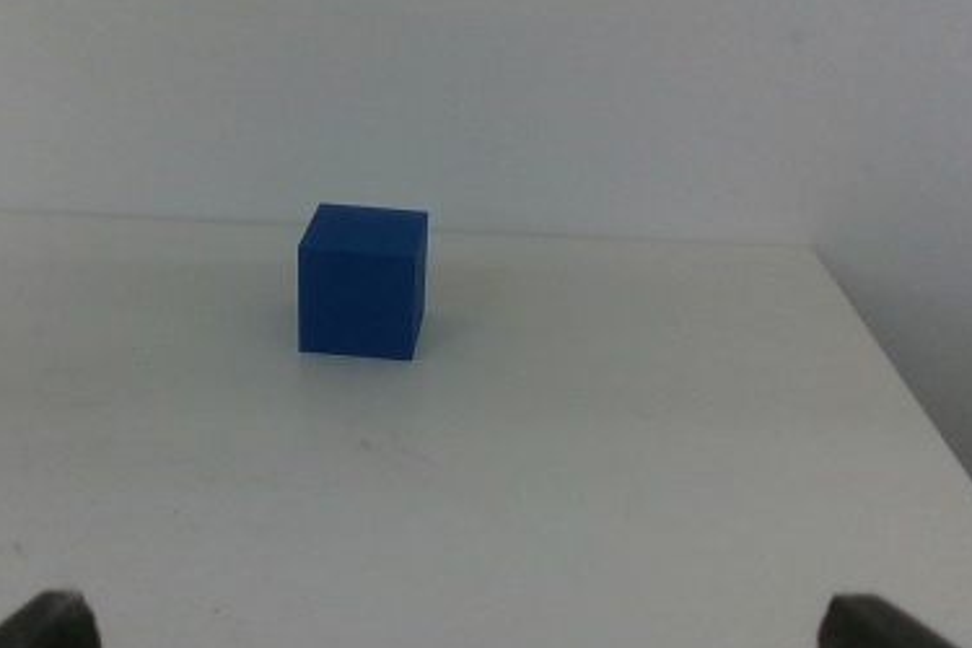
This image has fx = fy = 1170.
Looking at the blue cube, how wide is it?

~52 millimetres

